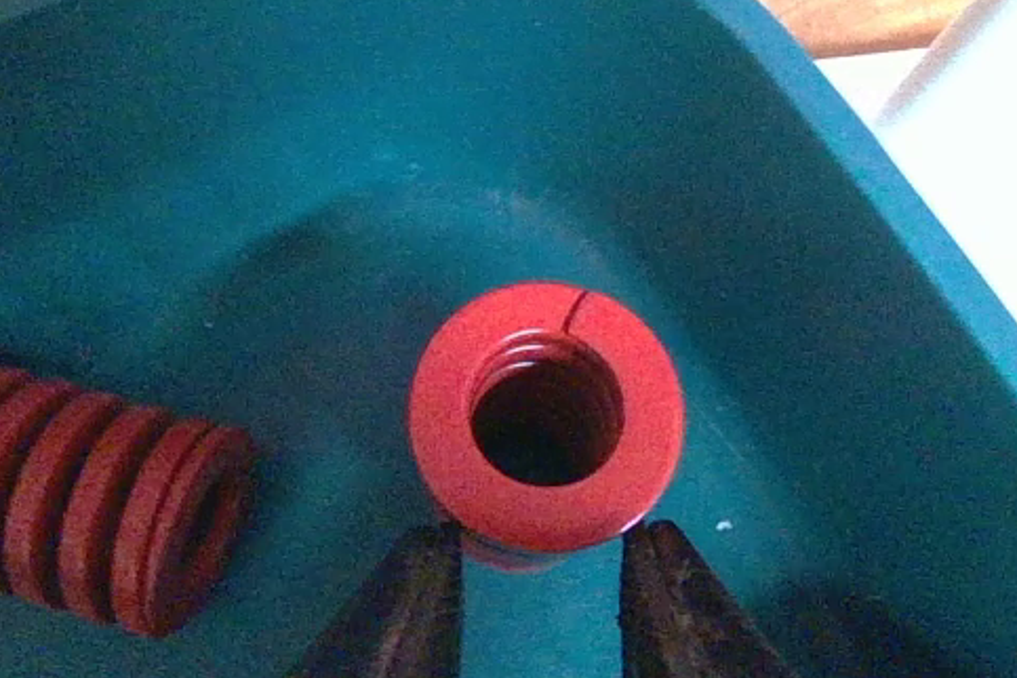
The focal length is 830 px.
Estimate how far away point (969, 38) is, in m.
0.112
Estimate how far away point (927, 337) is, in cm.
8.6
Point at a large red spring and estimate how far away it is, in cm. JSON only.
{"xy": [47, 491], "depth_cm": 10.4}
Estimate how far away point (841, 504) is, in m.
0.114
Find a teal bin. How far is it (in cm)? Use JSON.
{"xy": [207, 163], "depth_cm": 11.8}
